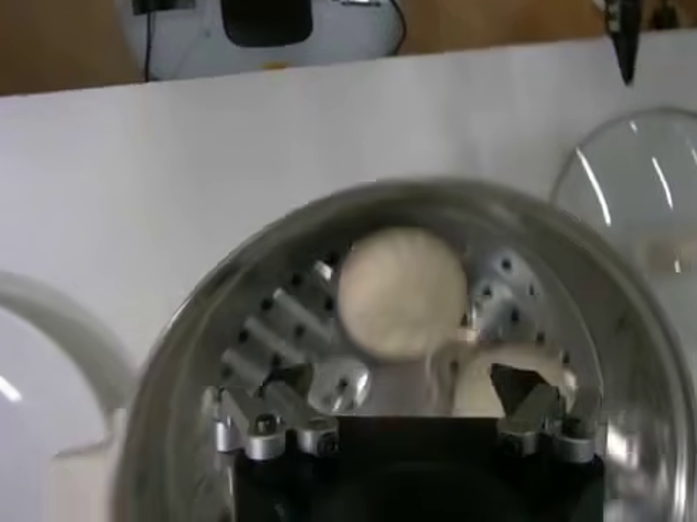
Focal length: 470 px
quick check: pixel (635, 488) or pixel (497, 39) closer to cam? Pixel (635, 488).
Which is closer: pixel (594, 78), pixel (10, 44)? Pixel (594, 78).
Let me know the depth of pixel (287, 454). Use cm. 14.5 cm.
Would you say pixel (23, 44) lies more than 200 cm from where the camera is? No.
what depth is pixel (436, 23) at
Use cm. 116.4 cm.
Straight-line distance, pixel (635, 488) to pixel (594, 78) in cm? 38.4 cm.
Kindly provide the distance between pixel (436, 23) and pixel (287, 454). Use cm. 124.0 cm.
